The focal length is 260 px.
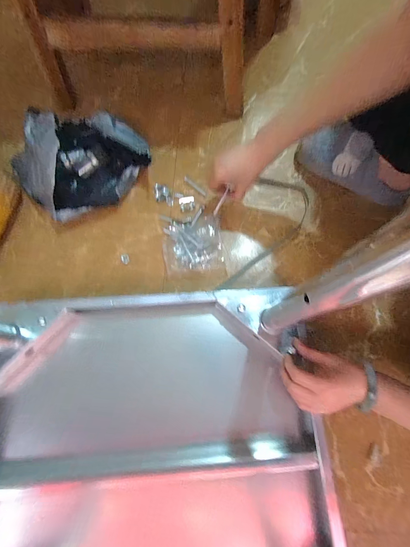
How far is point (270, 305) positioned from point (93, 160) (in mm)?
424

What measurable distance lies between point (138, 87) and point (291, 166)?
36.6 cm

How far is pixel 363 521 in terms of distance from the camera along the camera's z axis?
1.136 ft

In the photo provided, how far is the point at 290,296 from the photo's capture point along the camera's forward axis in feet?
1.32

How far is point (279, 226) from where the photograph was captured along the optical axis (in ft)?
1.59

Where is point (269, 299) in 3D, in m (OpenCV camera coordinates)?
(0.101, 0.041, 0.404)

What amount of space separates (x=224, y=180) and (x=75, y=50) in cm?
38.8

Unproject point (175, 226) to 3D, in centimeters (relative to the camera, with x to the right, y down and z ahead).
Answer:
(-5.5, -8.8, 48.4)

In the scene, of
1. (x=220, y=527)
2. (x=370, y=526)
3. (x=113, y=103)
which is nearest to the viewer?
(x=370, y=526)

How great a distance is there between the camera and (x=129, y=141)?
487 mm

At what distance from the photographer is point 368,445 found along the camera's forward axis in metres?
0.38

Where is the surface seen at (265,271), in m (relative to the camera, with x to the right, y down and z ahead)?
(0.109, -0.004, 0.463)

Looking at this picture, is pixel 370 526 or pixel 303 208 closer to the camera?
pixel 370 526

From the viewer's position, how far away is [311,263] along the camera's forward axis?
0.46 metres

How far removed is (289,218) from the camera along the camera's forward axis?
49.0 cm

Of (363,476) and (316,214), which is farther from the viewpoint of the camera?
(316,214)

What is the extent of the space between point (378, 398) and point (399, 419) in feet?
0.09

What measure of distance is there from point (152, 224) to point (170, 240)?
0.158 feet

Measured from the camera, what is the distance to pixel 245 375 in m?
0.44

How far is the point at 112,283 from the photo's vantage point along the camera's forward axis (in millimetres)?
453

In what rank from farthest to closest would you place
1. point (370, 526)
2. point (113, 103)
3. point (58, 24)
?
1. point (113, 103)
2. point (58, 24)
3. point (370, 526)

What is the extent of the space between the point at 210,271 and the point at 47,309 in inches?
10.34

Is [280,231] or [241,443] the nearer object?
[241,443]
